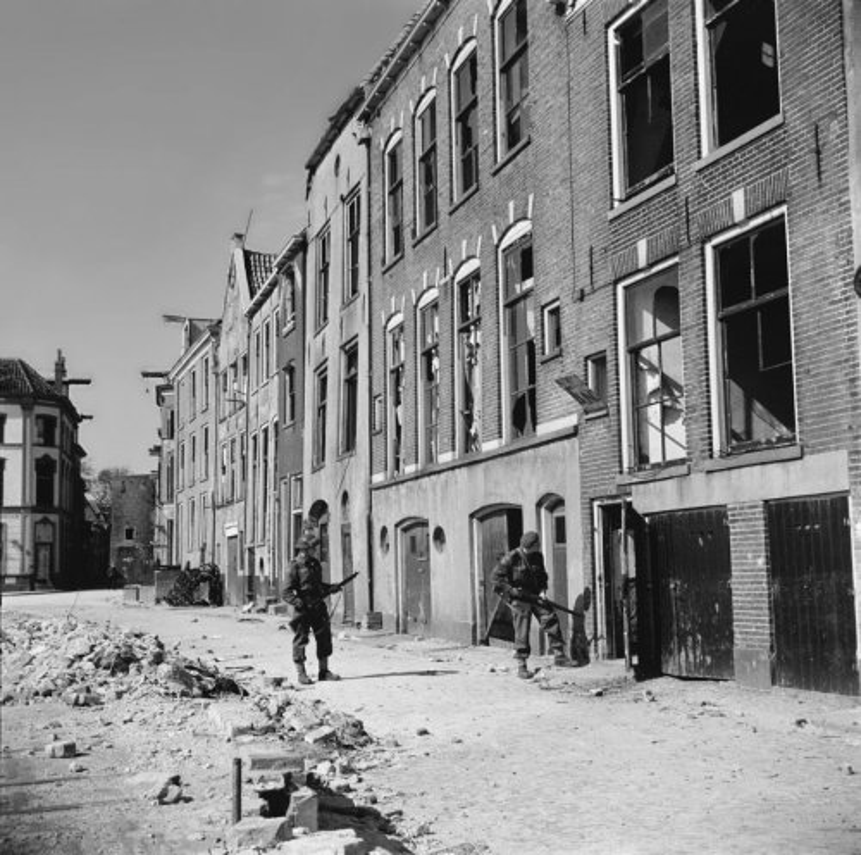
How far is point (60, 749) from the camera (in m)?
9.805
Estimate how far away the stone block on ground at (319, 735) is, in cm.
952.3
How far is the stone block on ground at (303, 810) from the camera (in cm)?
641.8
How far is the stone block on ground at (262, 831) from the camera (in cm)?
622.7
